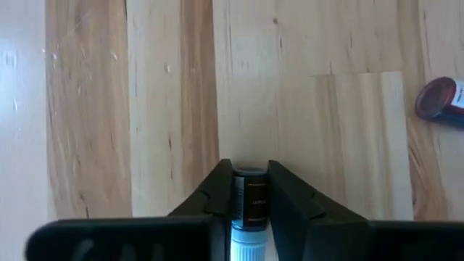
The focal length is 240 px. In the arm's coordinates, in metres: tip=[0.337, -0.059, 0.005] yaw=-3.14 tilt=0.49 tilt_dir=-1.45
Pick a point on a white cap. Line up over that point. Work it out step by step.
White cap: at (247, 240)
Where the gripper would land: (255, 173)
Gap right in the picture ≈ -0.004 m
Gap up in the picture ≈ -0.026 m
Picture right, in the arm's axes = (cos(yaw), sin(yaw)) = (cos(-3.14), sin(-3.14)) = (-1.000, -0.002)
Picture up, in the arm's axes = (-sin(yaw), cos(yaw)) = (0.002, -1.000)
Move = gap right × picture right + gap up × picture up = -0.004 × (-1.000, -0.002) + (-0.026) × (0.002, -1.000) = (0.004, 0.026) m
Target = tip + move = (0.337, -0.059) + (0.004, 0.026) = (0.341, -0.033) m
Length of the move = √(0.004² + 0.026²) = 0.026 m
Lined up already (within 0.02 m)? 0.026 ≥ 0.02, so no
